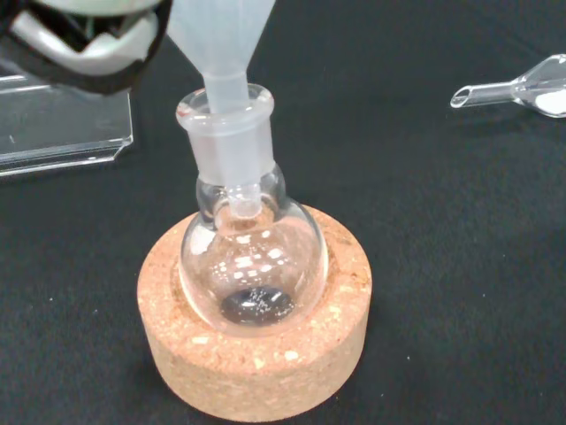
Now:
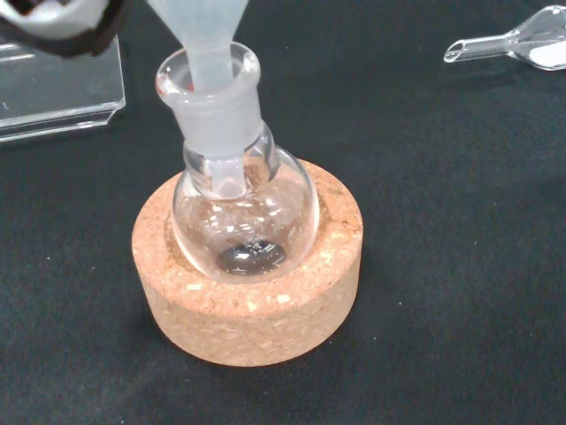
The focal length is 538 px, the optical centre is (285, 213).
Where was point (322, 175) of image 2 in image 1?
[330, 224]
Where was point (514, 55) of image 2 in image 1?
[520, 102]
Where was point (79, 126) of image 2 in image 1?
[84, 161]
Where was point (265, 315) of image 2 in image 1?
[272, 372]
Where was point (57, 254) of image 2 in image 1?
[59, 295]
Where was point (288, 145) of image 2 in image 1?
[295, 187]
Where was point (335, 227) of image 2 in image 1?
[344, 280]
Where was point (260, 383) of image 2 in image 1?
out of view
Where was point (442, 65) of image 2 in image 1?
[449, 109]
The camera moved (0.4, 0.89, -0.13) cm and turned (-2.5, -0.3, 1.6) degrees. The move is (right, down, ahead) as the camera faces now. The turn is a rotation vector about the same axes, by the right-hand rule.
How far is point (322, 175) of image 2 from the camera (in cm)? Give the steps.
Same point in image 1: (330, 224)
Lens distortion: small
Without the rotation = (330, 224) rotated by (2.5, 0.3, -1.6) degrees = (333, 199)
Shift in y = 199 − 175 = 24 px
Pixels from centre = 199 − 213 = -14 px
Depth = (focal length × move down − pixels from centre × move ahead) ÷ shift = (538 × 0.89 − (-14) × (-0.13)) ÷ 24 = (478.82 − 1.82) ÷ 24 = 477 ÷ 24 = 19.9 cm
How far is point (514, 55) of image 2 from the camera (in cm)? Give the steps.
Same point in image 1: (520, 102)
Lens distortion: small
Without the rotation = (520, 102) rotated by (2.5, 0.3, -1.6) degrees = (522, 70)
Shift in y = 70 − 55 = 15 px
Pixels from centre = 70 − 213 = -143 px
Depth = (focal length × move down − pixels from centre × move ahead) ÷ shift = (538 × 0.89 − (-143) × (-0.13)) ÷ 15 = (478.82 − 18.59) ÷ 15 = 460.23 ÷ 15 = 30.7 cm
